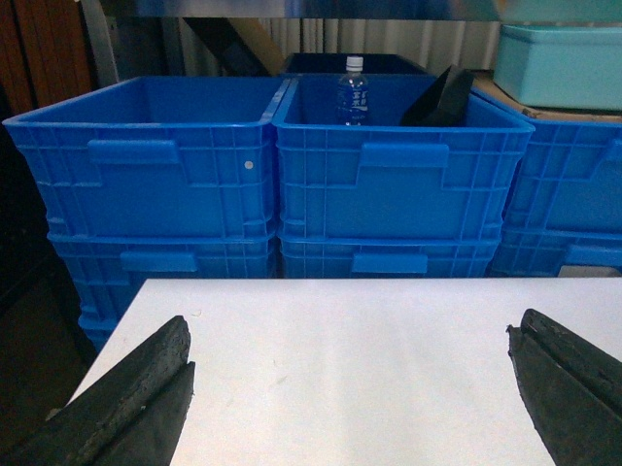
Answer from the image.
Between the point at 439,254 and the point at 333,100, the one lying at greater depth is the point at 333,100.
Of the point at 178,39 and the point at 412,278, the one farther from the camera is the point at 178,39.
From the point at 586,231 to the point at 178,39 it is 1062 millimetres.
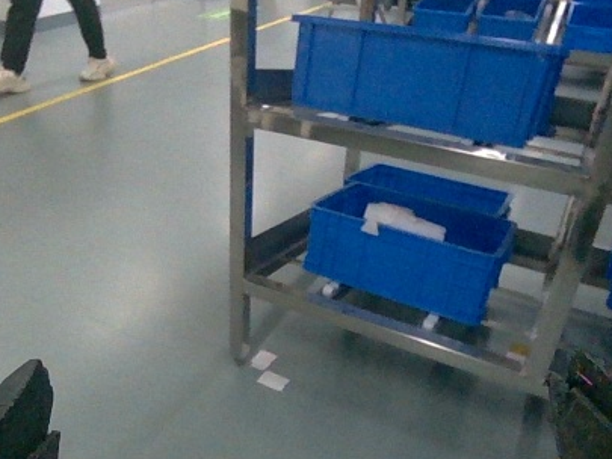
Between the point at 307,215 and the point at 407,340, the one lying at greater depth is the point at 307,215.
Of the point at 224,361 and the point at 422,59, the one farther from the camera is the point at 224,361.
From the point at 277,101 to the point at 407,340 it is 563 millimetres.
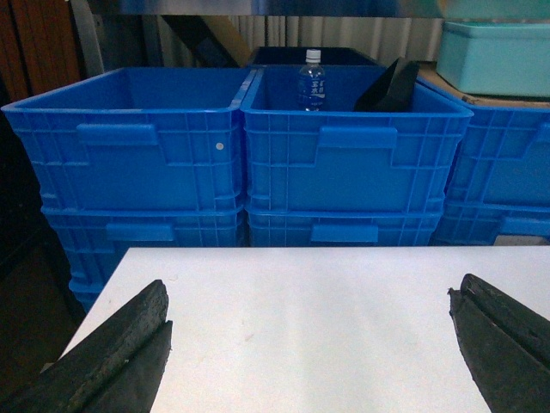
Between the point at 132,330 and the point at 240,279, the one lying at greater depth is the point at 240,279.
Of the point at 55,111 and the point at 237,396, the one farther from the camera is the point at 55,111.
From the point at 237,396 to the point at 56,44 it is 821 millimetres.
